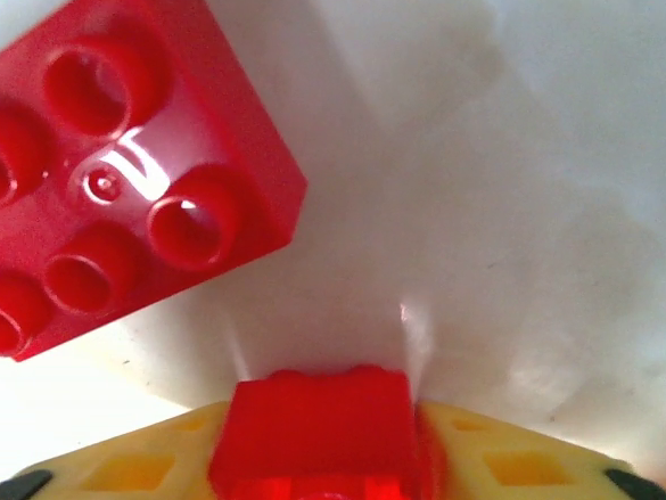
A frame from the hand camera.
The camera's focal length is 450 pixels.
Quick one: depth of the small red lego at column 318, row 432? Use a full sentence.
From the viewpoint of this photo, the small red lego at column 318, row 432 is 2.9 in away.

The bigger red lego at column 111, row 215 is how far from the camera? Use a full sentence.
Seen from the camera, the bigger red lego at column 111, row 215 lies at a depth of 2.0 in.

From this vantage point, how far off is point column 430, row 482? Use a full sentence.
The distance from the camera to point column 430, row 482 is 3.2 in.

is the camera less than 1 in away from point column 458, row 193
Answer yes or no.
no

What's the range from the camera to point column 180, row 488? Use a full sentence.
The camera sees point column 180, row 488 at a depth of 2.3 in.

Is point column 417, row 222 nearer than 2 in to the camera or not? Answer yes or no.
no

